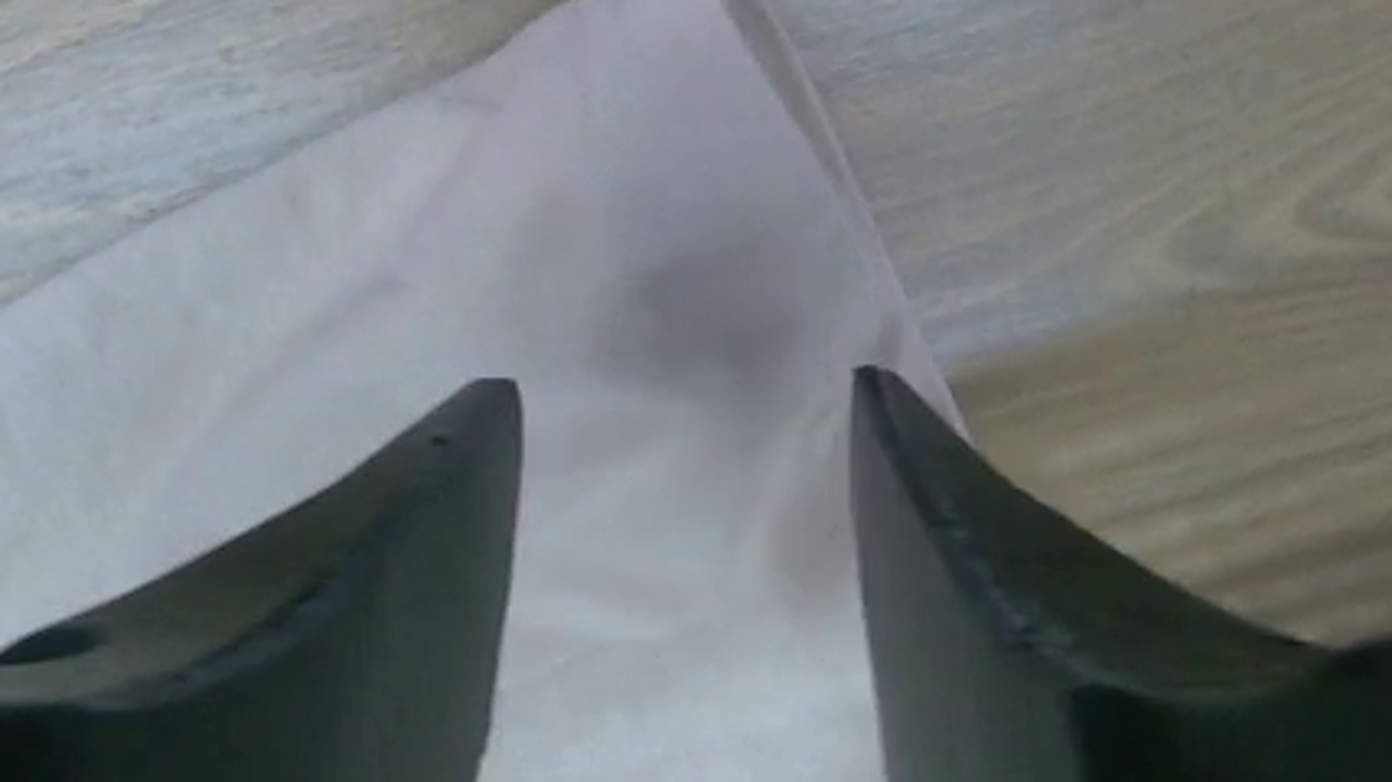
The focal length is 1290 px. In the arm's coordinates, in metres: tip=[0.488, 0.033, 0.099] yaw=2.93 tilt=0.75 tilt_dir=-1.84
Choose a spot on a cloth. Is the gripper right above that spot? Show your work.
Cloth: pixel (614, 219)
Going straight down, the gripper lands at: (674, 305)
Gap right in the picture ≈ -0.009 m
Gap up in the picture ≈ 0.014 m
Picture right, in the arm's axes = (cos(yaw), sin(yaw)) = (cos(2.93), sin(2.93)) = (-0.978, 0.210)
Picture up, in the arm's axes = (-sin(yaw), cos(yaw)) = (-0.210, -0.978)
Move = gap right × picture right + gap up × picture up = -0.009 × (-0.978, 0.210) + 0.014 × (-0.210, -0.978) = (0.006, -0.016) m
Target = tip + move = (0.488, 0.033) + (0.006, -0.016) = (0.494, 0.017) m
Distance to move = √(0.006² + (-0.016)²) = 0.017 m
Lined up (within 0.02 m)? 0.017 < 0.02, so yes
